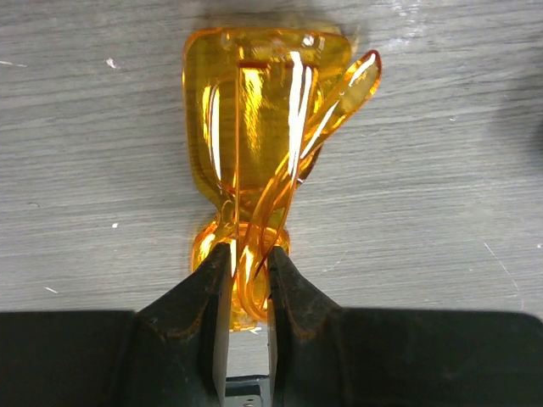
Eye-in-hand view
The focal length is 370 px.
1. From where this photo was taken, how far away is the spot at (x=249, y=34)?
[1] 25.2 centimetres [2] 41.3 centimetres [3] 9.4 centimetres [4] 15.4 centimetres
[3]
2. How far into the scene is the spot at (x=338, y=226), counting from the camera?
[1] 16.3 centimetres [2] 7.7 centimetres [3] 3.7 centimetres [4] 1.7 centimetres
[1]
3. depth from camera for the spot at (x=87, y=19)
[1] 8.9 centimetres [2] 23.7 centimetres [3] 14.5 centimetres [4] 38.8 centimetres
[1]
